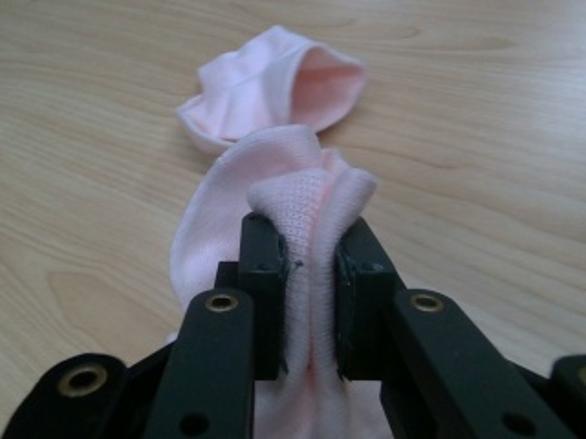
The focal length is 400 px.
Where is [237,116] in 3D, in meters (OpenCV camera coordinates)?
(-0.028, -0.051, 0.196)

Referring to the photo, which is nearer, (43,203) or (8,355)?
(8,355)

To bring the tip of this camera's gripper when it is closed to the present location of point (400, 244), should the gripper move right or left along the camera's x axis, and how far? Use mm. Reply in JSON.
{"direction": "right", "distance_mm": 42}

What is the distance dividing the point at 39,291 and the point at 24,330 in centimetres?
1.8

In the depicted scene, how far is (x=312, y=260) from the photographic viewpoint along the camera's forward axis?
0.084 metres

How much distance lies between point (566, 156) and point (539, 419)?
165 millimetres

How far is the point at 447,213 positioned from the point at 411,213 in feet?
0.048

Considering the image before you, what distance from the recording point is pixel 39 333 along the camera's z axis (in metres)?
0.167

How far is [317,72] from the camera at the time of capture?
19.4cm

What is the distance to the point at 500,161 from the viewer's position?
7.14 inches

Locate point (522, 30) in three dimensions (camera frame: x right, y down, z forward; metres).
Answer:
(0.126, -0.105, 0.226)

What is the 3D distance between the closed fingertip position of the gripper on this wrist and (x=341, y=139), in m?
0.103

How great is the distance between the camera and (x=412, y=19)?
24.7cm

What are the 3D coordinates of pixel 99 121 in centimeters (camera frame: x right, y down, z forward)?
(-12.1, -6.1, 24.1)

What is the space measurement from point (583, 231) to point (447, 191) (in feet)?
0.166

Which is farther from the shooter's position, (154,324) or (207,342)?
(154,324)

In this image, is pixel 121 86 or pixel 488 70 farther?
pixel 121 86

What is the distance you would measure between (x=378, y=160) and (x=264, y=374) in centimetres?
13.7

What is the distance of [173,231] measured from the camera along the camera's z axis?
0.186m

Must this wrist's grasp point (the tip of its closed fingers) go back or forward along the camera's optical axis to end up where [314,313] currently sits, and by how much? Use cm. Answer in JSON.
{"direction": "back", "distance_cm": 2.9}

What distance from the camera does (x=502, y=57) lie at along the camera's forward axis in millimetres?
217

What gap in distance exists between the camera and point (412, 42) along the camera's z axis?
0.771 feet

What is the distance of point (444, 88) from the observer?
211mm

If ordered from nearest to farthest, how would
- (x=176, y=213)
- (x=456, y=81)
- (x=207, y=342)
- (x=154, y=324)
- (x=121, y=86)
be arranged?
(x=207, y=342)
(x=154, y=324)
(x=176, y=213)
(x=456, y=81)
(x=121, y=86)

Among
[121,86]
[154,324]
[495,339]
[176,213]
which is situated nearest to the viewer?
[495,339]

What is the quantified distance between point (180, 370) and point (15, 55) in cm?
35.8

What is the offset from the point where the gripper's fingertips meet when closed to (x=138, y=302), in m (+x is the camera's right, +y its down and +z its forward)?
(-0.069, 0.030, 0.056)
